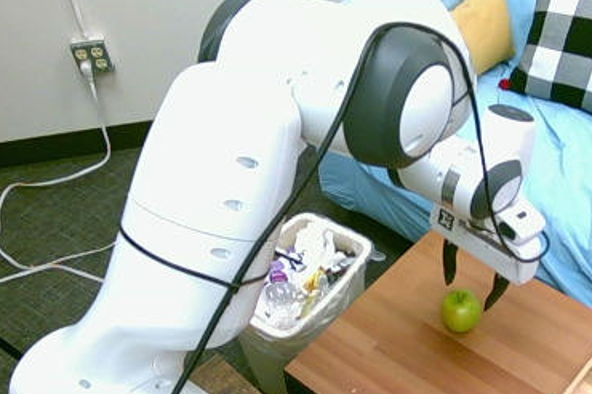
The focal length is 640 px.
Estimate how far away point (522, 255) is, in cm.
95.0
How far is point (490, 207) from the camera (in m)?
0.836
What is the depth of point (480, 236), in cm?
100.9
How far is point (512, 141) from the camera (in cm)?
85.5
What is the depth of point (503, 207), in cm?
86.1
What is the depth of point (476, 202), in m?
0.829
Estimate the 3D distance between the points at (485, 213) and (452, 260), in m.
0.264
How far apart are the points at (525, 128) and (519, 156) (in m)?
0.037
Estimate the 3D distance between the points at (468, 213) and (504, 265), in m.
0.182
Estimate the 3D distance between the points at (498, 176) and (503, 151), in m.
0.042
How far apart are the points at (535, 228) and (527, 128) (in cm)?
15.7
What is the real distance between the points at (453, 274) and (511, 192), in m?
0.294
